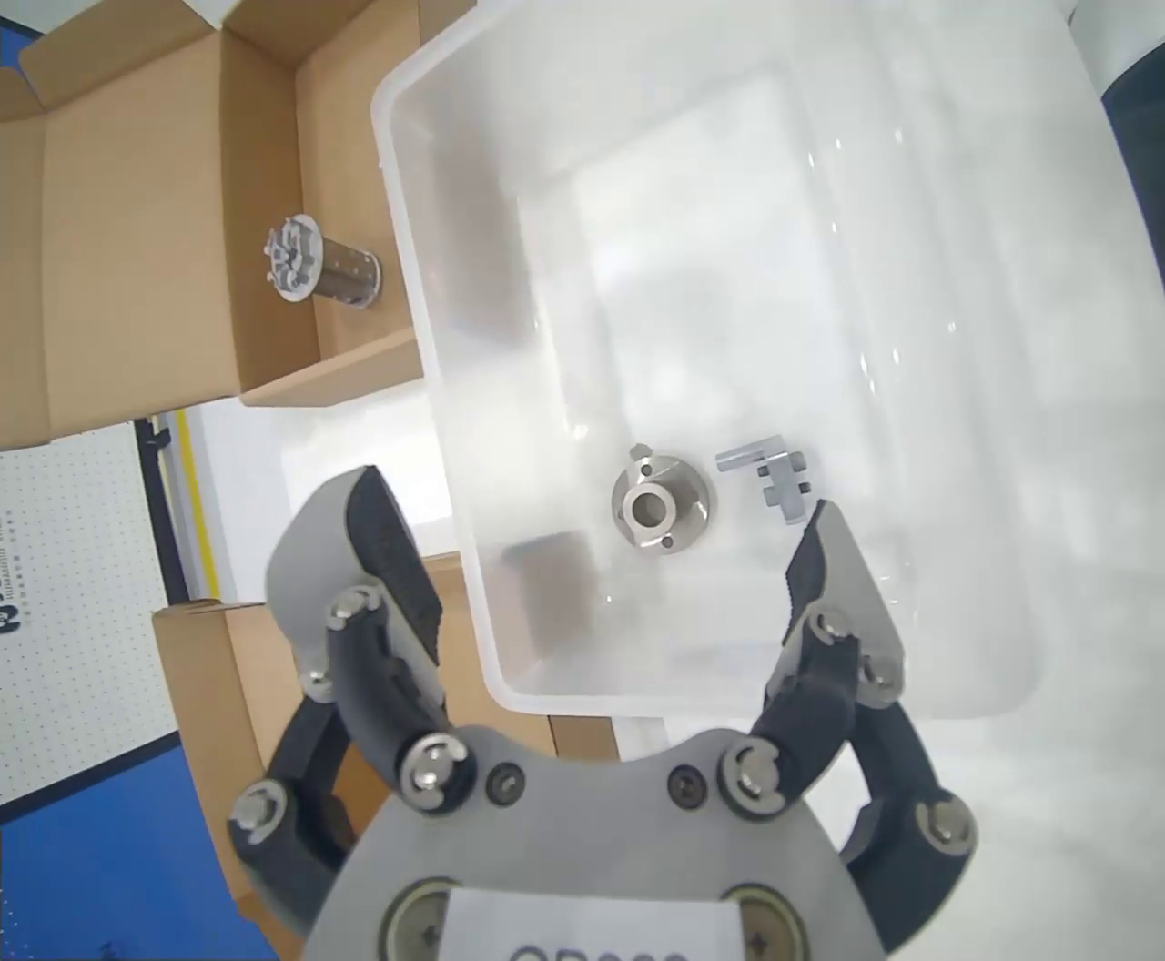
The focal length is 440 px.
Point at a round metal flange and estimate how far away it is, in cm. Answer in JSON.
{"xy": [661, 505], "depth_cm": 23.1}
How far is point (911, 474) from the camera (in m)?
0.194
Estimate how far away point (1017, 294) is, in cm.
17.1
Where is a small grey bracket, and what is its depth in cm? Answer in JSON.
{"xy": [774, 461], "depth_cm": 21.2}
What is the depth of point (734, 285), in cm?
21.9
